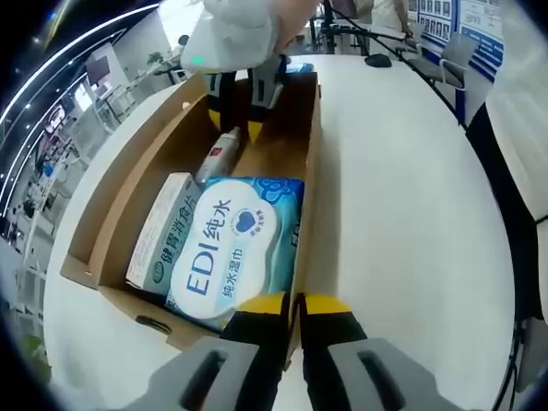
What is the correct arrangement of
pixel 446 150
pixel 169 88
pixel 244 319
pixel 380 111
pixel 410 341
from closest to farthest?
pixel 244 319
pixel 410 341
pixel 446 150
pixel 380 111
pixel 169 88

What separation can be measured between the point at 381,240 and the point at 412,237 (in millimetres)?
37

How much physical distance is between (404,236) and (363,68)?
0.497 meters

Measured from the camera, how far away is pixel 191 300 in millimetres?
114

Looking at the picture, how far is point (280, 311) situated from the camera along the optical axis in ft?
0.284

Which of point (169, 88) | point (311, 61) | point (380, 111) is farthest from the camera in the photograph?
point (169, 88)

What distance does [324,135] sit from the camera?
26.5 centimetres

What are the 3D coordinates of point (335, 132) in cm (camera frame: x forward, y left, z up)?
(26.4, -8.9, 10.9)

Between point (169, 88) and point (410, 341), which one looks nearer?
point (410, 341)

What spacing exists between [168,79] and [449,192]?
4022 mm

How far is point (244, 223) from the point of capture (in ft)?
0.449

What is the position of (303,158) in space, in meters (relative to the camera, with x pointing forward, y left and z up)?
(0.238, -0.037, 0.059)

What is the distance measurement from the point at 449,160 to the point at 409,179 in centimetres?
10.1

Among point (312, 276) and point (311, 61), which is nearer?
point (312, 276)

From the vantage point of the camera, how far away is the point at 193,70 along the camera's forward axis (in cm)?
12.1

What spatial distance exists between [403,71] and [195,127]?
597mm

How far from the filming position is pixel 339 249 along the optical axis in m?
0.174

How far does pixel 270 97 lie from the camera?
18.8 cm

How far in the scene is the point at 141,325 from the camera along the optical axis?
0.545ft

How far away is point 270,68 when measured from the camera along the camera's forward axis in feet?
0.529

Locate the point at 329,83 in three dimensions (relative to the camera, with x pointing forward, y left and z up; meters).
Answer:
(0.364, -0.120, 0.277)

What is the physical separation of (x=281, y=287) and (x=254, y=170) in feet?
0.532

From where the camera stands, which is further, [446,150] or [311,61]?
[311,61]
